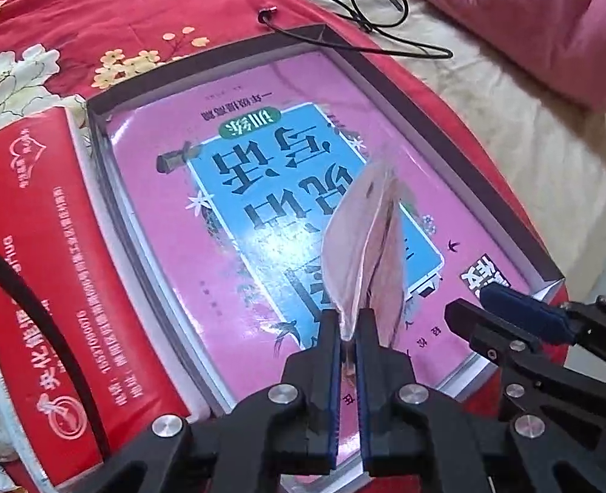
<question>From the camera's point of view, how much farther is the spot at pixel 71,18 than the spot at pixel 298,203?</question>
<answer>Around 7.7 cm deeper.</answer>
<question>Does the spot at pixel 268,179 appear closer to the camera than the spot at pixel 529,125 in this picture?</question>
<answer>yes</answer>
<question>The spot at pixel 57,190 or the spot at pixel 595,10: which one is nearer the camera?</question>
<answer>Closer: the spot at pixel 57,190</answer>
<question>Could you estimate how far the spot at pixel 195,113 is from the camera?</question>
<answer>About 27.3 cm.</answer>
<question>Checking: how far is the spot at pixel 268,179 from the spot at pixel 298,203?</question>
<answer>About 2.8 cm, straight-line.</answer>
